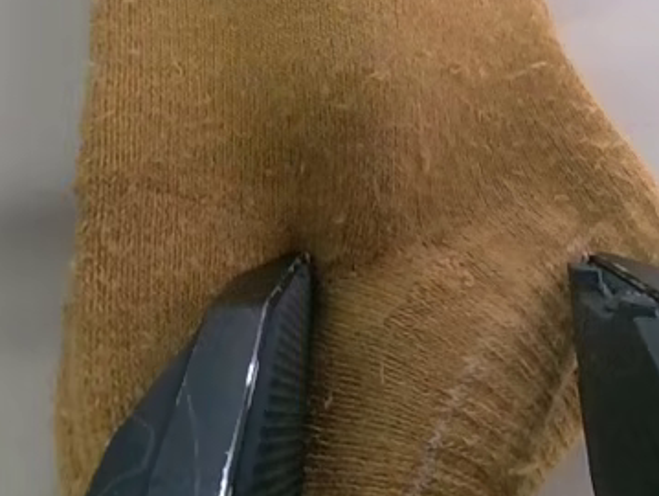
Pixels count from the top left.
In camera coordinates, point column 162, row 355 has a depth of 8.9 centimetres.
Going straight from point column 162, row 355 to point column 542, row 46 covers 7.2 centimetres.
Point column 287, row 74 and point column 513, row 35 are 3.7 centimetres apart.
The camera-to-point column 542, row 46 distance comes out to 10.9 centimetres.
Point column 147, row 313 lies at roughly 9.0 centimetres from the camera.
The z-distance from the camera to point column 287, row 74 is 9.8 centimetres.
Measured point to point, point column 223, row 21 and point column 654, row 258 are 7.2 centimetres apart.
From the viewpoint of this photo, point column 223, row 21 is 10.1 centimetres away.
